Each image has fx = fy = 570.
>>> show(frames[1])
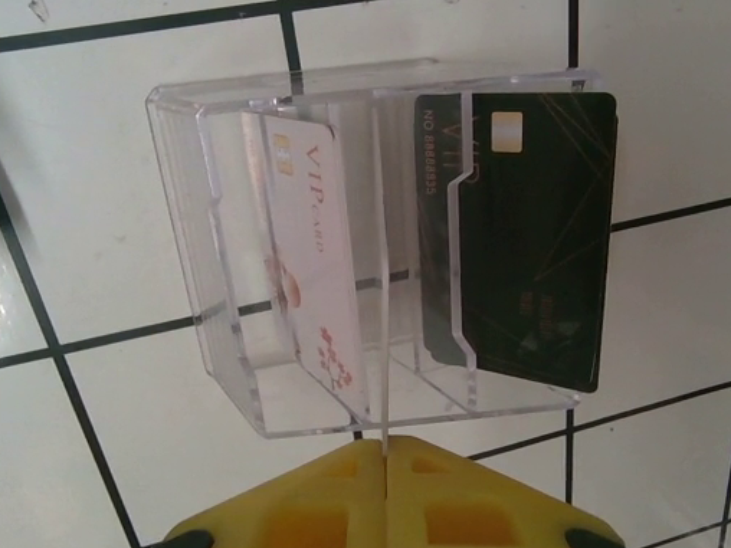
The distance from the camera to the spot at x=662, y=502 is 30.9 cm.
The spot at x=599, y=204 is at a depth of 15.0 cm.
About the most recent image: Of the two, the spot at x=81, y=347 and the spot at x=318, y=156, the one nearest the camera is the spot at x=318, y=156.
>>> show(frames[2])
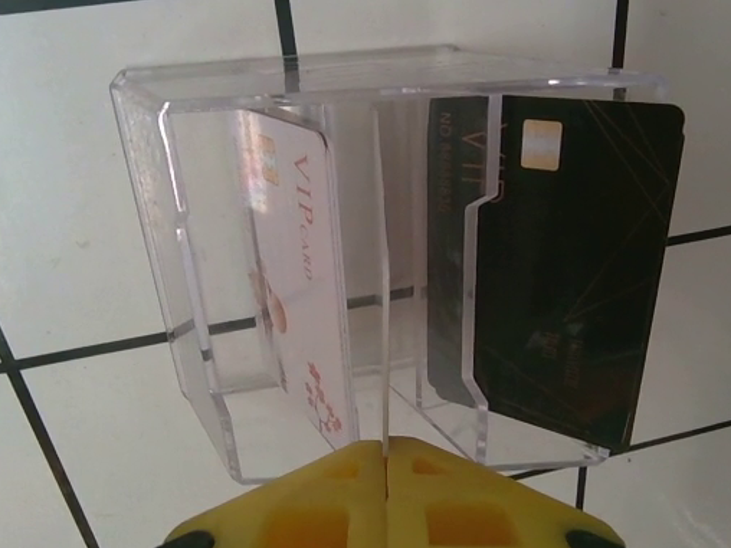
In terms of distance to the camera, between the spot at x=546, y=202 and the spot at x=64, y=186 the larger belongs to the spot at x=64, y=186.
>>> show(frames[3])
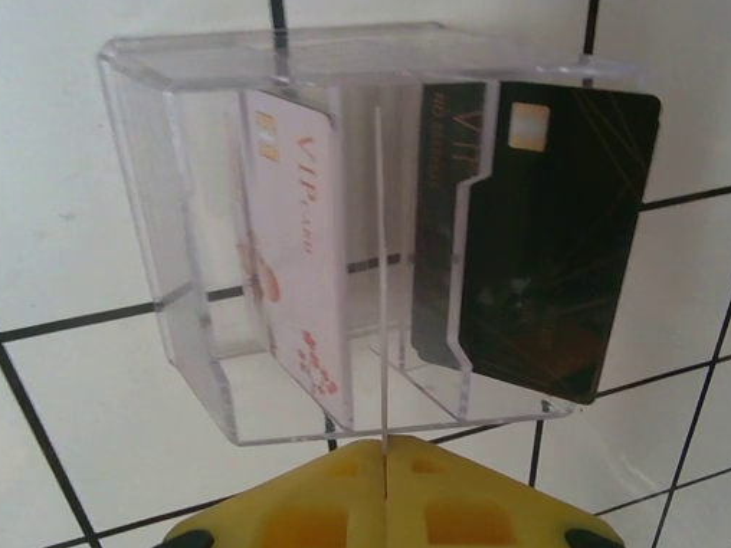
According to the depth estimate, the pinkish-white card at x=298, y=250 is 14.6 cm from the camera.
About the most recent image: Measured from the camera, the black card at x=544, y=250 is 14.5 cm away.
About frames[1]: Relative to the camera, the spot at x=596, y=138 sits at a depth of 14.4 cm.
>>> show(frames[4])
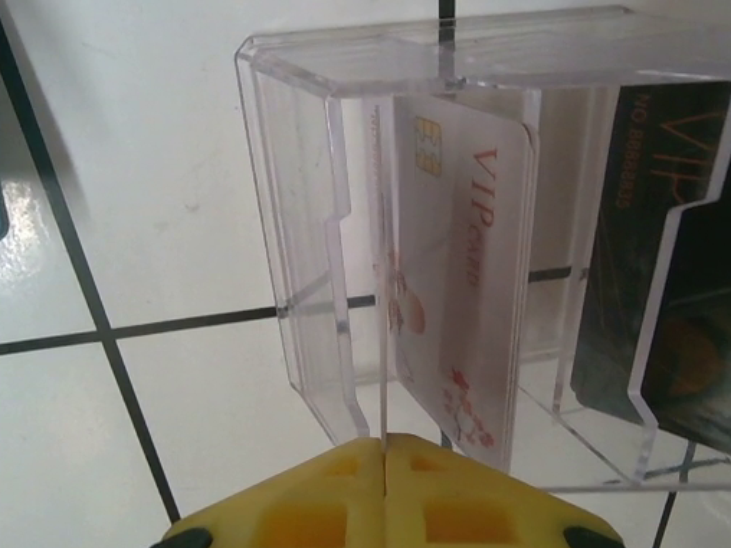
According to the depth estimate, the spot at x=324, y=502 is 7.1 cm from the camera.
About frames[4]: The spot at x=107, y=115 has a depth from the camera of 13.4 cm.
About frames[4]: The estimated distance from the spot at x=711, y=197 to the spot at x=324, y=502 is 9.3 cm.
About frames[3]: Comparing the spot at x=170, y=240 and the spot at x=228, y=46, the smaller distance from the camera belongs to the spot at x=228, y=46.
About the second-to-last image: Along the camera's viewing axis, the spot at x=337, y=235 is 13.0 cm out.
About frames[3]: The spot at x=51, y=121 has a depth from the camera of 15.0 cm.
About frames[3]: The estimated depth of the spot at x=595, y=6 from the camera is 17.6 cm.
